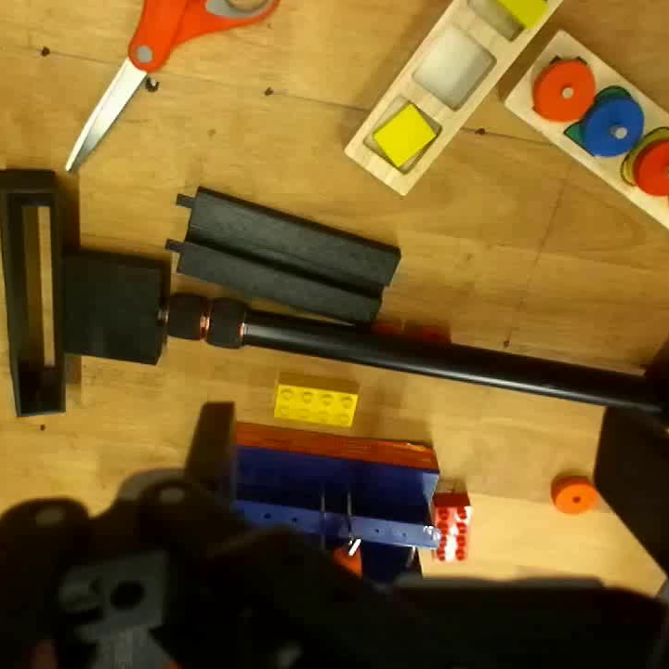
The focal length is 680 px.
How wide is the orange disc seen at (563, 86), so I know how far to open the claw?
3.8 centimetres

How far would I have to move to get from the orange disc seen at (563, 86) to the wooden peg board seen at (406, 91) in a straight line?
Looks like 9.7 centimetres.

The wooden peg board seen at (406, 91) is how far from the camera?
43.8 centimetres, roughly.

